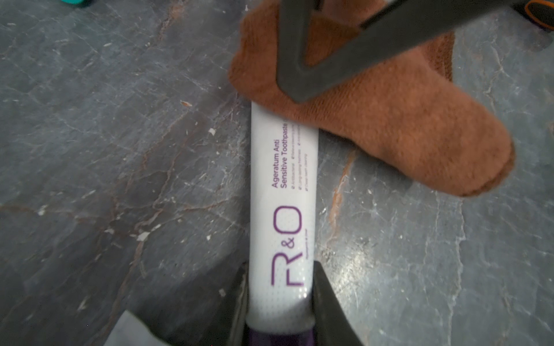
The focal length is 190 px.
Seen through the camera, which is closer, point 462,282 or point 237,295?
point 237,295

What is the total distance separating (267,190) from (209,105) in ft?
0.237

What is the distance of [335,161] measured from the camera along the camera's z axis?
0.126 metres

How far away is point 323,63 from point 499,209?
0.541 ft

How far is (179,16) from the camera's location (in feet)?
0.476

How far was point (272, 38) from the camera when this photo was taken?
0.077 metres

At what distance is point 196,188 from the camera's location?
107 mm

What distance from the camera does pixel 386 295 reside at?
104 mm

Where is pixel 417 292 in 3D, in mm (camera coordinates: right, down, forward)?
(77, 65, 108)

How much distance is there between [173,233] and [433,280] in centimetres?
14.6

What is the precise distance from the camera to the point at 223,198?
0.352 ft

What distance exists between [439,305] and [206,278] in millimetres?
127

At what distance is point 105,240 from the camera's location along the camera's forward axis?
9.2 centimetres

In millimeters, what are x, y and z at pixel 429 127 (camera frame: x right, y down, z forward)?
(66, -17, 84)

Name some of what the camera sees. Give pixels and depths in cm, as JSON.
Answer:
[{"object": "tube", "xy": [283, 185], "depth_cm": 8.6}]

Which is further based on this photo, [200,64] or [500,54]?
[500,54]

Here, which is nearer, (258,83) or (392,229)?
(258,83)

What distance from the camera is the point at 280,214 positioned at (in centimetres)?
8.2
